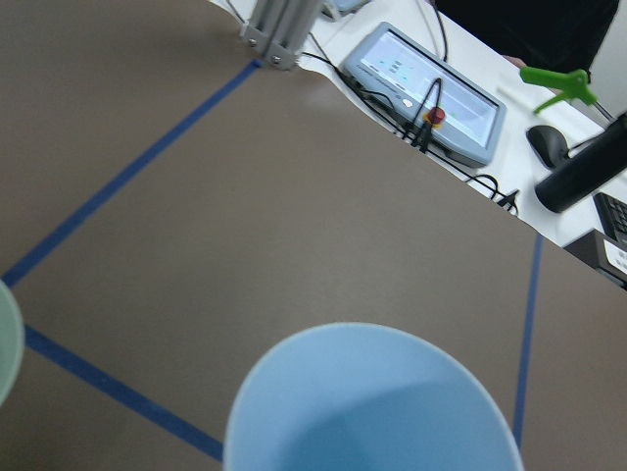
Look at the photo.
distance camera to point (443, 63) (inches)	34.3
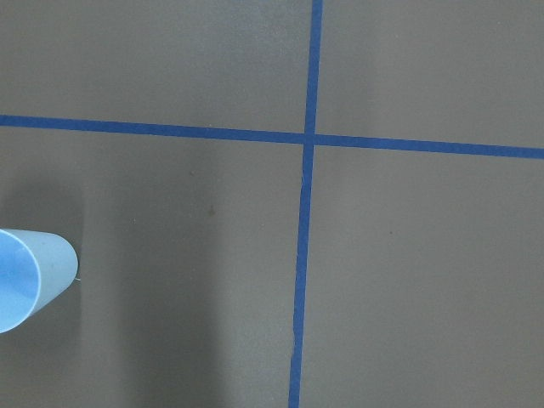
distance camera to point (167, 345) (inches)	14.6
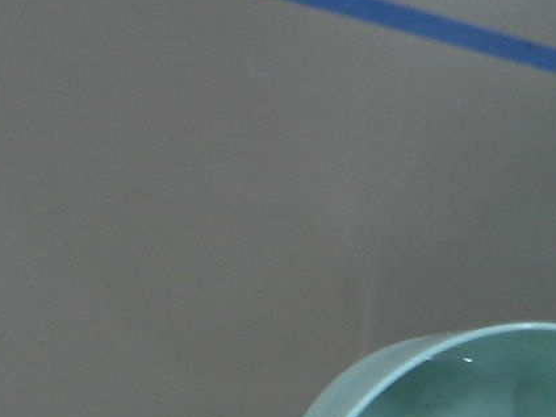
distance camera to point (551, 132) (inches)	10.7
